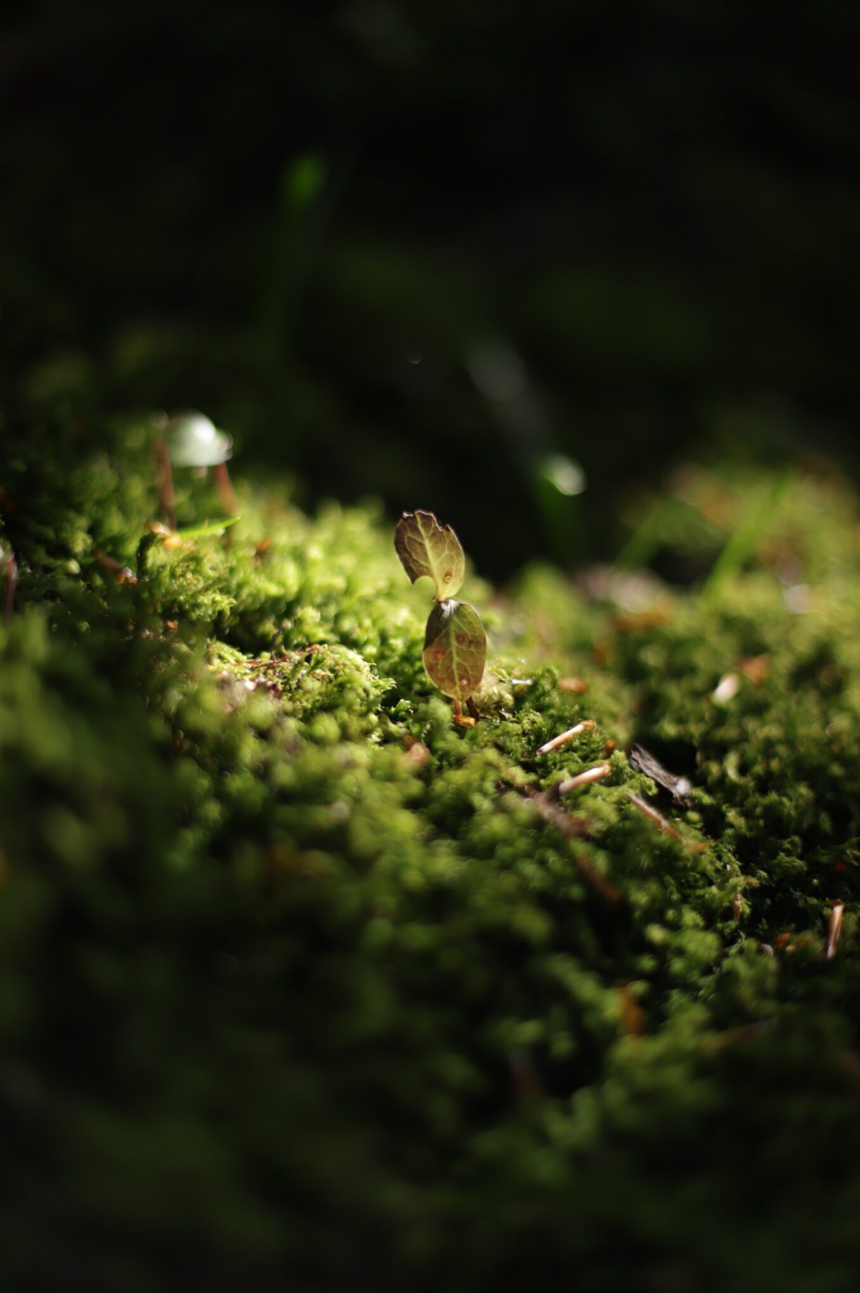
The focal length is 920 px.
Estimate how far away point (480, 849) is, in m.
0.10
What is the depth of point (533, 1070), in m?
0.09
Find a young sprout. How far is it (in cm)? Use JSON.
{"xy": [447, 613], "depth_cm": 10.9}
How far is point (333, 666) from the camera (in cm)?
11.0
